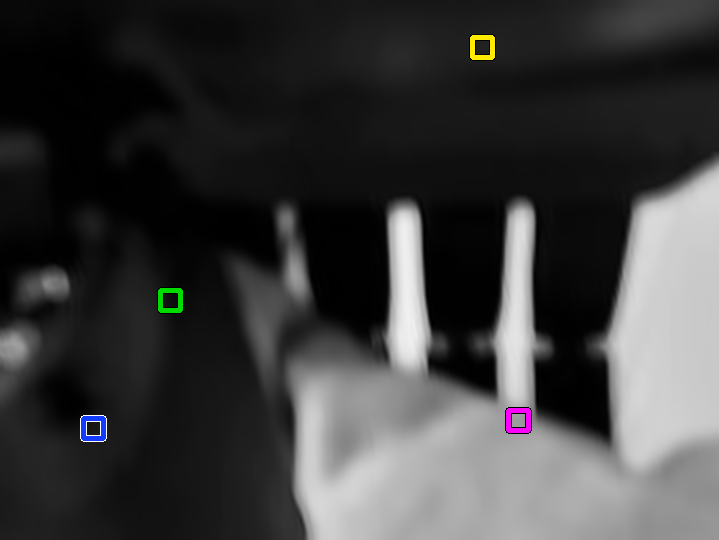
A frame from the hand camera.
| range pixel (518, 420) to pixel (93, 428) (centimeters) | 6.0 |
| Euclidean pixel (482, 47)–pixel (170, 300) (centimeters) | 3.3 |
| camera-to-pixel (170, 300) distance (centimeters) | 6.9 |
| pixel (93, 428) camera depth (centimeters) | 6.3 |
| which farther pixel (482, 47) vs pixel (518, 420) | pixel (518, 420) |
